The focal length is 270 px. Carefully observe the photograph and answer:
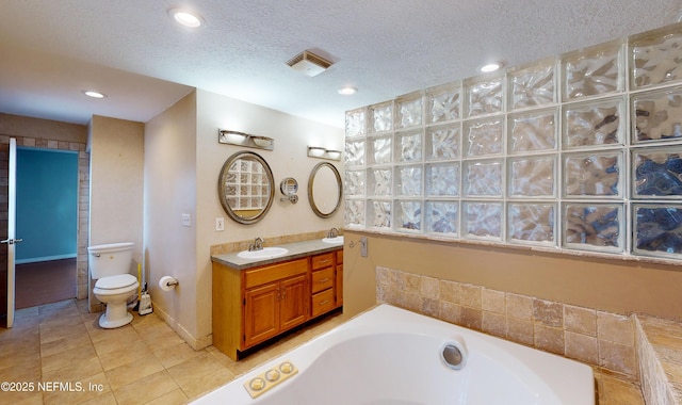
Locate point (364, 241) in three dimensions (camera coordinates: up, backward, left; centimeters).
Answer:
(-28, -198, -17)

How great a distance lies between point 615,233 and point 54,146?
5.21 metres

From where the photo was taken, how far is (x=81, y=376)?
204 centimetres

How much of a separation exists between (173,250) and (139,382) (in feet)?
3.78

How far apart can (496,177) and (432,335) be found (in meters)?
0.90

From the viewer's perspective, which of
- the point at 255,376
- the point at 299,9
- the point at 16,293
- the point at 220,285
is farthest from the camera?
the point at 16,293

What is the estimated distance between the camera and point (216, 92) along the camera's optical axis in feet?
8.12

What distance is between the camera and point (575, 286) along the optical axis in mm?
1234

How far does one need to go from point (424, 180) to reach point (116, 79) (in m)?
2.52

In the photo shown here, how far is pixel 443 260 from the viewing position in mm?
1619

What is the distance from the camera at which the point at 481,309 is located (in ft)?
4.88

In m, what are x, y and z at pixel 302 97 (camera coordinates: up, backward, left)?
(0.99, -2.60, 0.37)

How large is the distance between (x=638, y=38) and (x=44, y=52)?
10.7 feet

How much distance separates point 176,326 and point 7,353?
1.24m

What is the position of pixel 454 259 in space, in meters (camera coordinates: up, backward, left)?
(-0.33, -1.58, -0.65)

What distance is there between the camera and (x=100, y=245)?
312 centimetres

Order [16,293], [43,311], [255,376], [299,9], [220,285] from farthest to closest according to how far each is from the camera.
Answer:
[16,293] > [43,311] > [220,285] > [299,9] > [255,376]

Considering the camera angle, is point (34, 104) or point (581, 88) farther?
point (34, 104)

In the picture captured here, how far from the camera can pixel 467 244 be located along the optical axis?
5.03ft

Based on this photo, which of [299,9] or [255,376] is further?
[299,9]

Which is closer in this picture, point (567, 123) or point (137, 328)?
point (567, 123)

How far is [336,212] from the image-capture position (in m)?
3.80

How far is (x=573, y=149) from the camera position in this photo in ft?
4.08
